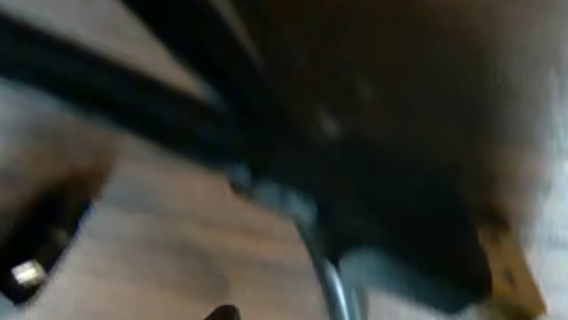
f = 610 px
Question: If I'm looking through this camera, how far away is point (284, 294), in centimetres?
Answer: 10.0 cm.

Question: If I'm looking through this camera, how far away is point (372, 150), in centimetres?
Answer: 7.1 cm.

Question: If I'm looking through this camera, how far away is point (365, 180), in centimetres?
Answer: 7.3 cm.

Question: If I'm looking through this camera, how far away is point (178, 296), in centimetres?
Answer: 10.5 cm.

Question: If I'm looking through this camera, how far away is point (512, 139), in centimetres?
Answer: 6.5 cm.

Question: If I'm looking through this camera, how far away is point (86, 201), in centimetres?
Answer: 8.7 cm.

